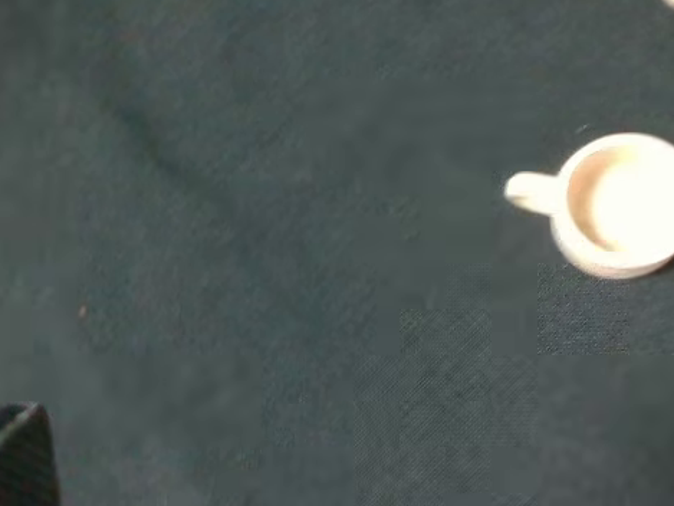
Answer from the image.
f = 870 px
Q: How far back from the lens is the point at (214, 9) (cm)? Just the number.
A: 44
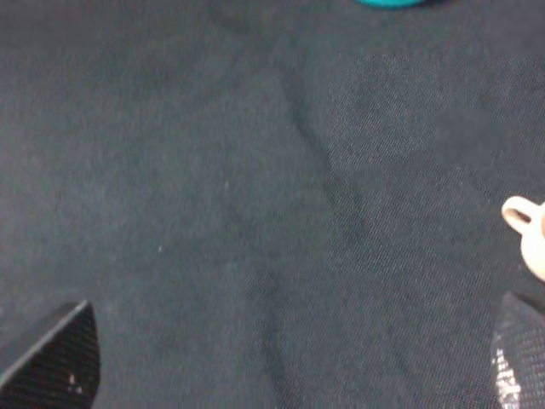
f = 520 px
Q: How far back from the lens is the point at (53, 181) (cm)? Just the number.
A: 45
